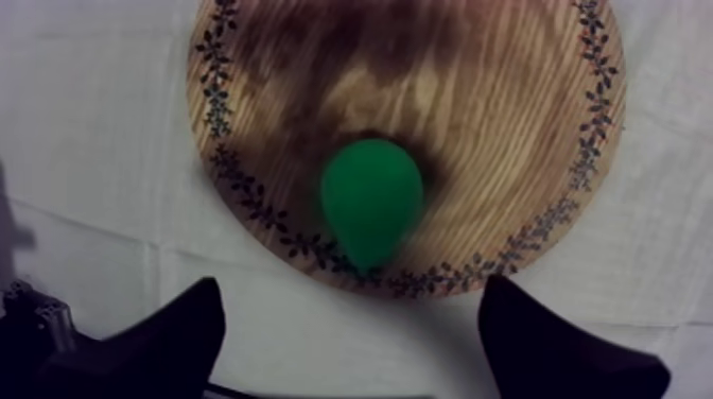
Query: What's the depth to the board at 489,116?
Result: around 26.0 cm
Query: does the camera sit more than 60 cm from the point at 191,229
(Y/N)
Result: N
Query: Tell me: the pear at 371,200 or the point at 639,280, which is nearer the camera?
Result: the pear at 371,200
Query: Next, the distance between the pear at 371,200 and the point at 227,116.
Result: around 12.0 cm
